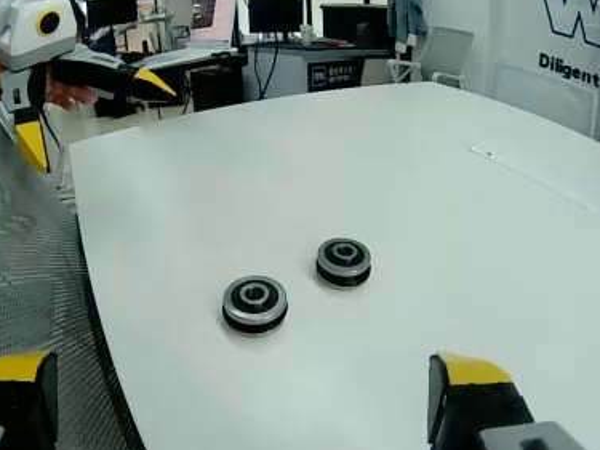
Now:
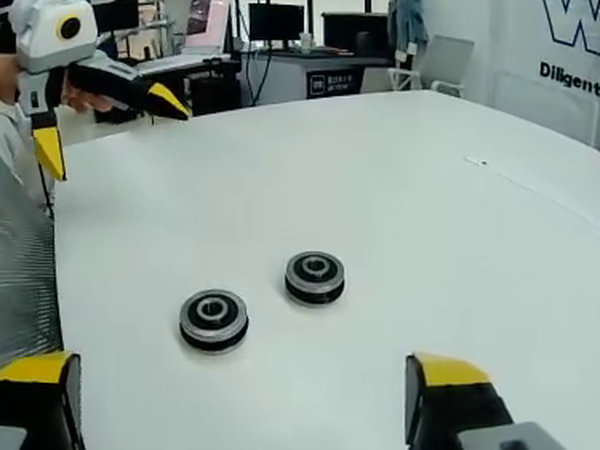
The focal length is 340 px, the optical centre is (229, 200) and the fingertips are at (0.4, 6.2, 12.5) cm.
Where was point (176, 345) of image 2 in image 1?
[219, 329]
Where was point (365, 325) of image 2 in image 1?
[392, 308]
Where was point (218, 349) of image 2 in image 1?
[259, 332]
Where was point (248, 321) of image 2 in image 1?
[287, 304]
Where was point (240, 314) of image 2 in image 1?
[280, 298]
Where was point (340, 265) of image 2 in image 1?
[366, 250]
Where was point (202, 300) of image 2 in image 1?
[244, 285]
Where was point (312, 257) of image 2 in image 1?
[341, 243]
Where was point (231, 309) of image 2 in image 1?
[272, 294]
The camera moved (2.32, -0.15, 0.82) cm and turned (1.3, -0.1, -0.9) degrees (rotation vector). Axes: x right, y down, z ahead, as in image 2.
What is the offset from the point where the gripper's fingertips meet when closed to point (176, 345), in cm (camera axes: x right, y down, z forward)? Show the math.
Same point in image 1: (219, 329)
Lens distortion: too large to triangulate
Depth ≈ 20.0 cm
Right of the camera ≈ -3.4 cm
Down from the camera ≈ 9.1 cm
Offset = (right, down, depth) - fingertips = (-3.4, 9.1, 20.0) - (0.4, 6.2, 12.5) = (-3.8, 2.9, 7.5) cm
Between the fingers? no
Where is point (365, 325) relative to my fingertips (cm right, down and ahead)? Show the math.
Same point in image 1: (392, 308)
Lens distortion: too large to triangulate
Depth ≈ 20.1 cm
Right of the camera ≈ 8.9 cm
Down from the camera ≈ 8.2 cm
Offset = (right, down, depth) - fingertips = (8.9, 8.2, 20.1) - (0.4, 6.2, 12.5) = (8.5, 2.0, 7.6) cm
Between the fingers? no
